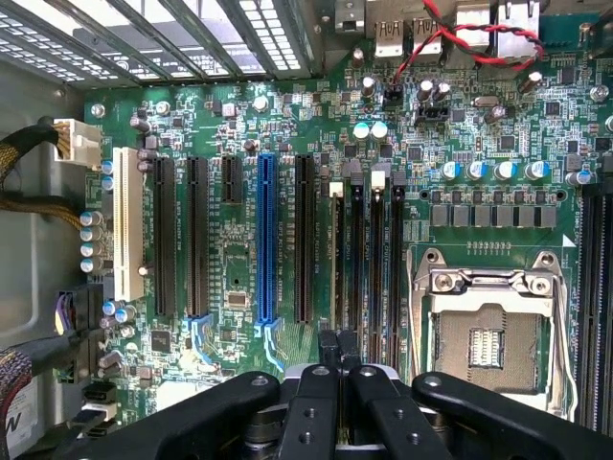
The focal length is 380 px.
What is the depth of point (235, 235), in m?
0.21
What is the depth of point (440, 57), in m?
0.19
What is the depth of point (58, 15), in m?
0.14
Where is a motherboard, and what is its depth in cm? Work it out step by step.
Location: (264, 215)
Endpoints: (91, 223), (580, 216)
Size in pixels = √((580 - 91)² + (223 - 216)²) = 489 px
Actual size ≈ 26.6 cm
Distance from the camera = focal length · actual size / size in pixels = 380 · 26.6 / 489 = 20.7 cm
